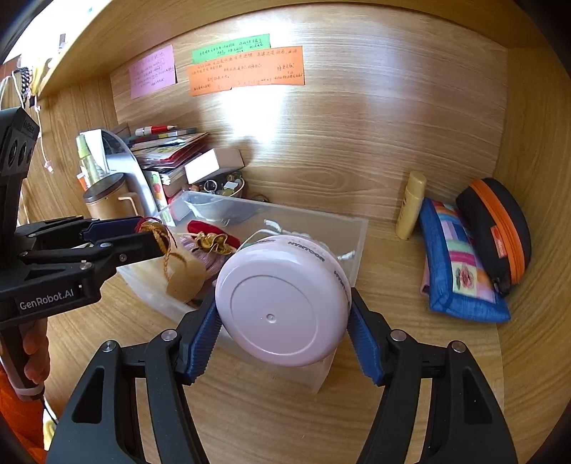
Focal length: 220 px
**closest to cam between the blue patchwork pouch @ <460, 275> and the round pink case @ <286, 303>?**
round pink case

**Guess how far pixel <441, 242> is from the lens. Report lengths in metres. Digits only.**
0.208

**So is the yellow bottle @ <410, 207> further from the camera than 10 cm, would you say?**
Yes

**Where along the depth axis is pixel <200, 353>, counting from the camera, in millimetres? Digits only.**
73

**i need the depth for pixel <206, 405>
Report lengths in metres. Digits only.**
0.149

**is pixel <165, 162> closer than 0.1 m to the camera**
No

